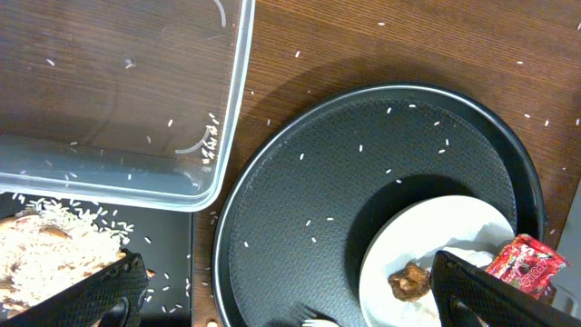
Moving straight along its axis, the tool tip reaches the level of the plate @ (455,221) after 194 millimeters.
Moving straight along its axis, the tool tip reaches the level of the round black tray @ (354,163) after 198 millimeters.
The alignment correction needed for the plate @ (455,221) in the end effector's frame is 182 millimeters right and 127 millimeters down.
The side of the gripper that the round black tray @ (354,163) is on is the right.
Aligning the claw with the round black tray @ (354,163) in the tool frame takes 64 millimeters right and 58 millimeters down.
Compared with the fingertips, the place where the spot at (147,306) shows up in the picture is lower.
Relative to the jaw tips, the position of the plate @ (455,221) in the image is higher.
